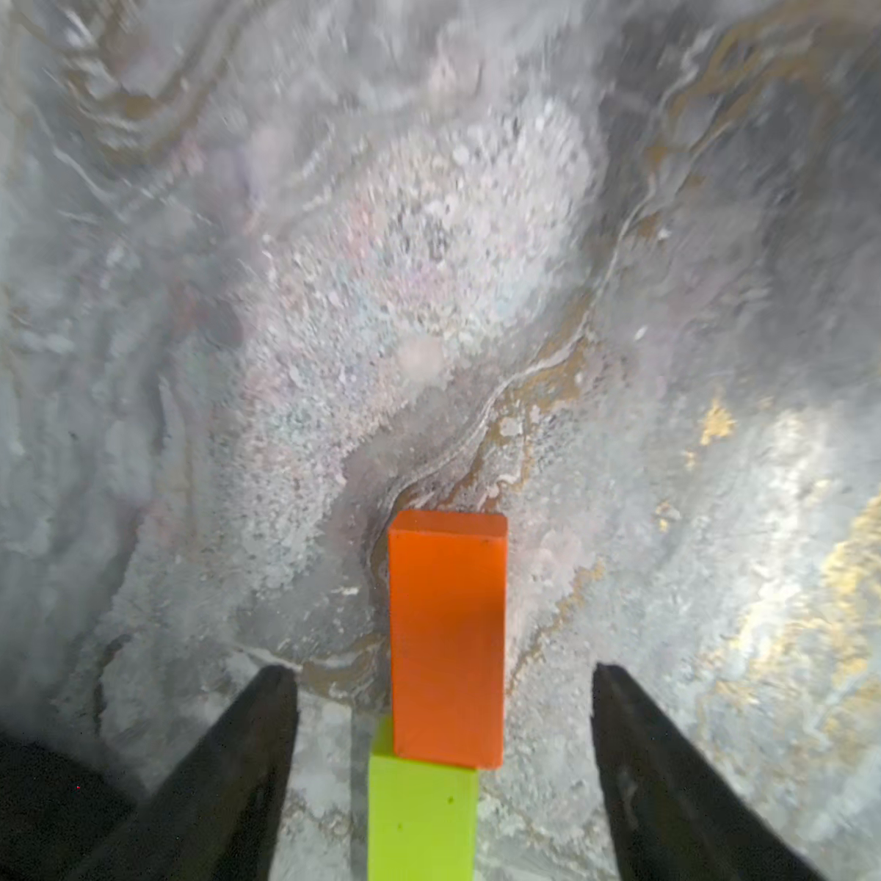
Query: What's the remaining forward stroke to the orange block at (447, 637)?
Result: about 2.5 centimeters
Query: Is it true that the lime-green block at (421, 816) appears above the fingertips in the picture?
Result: nope
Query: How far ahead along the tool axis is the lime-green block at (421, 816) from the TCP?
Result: about 1.2 centimeters
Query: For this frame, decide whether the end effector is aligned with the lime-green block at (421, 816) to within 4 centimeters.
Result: nope
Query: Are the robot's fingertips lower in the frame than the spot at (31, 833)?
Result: nope
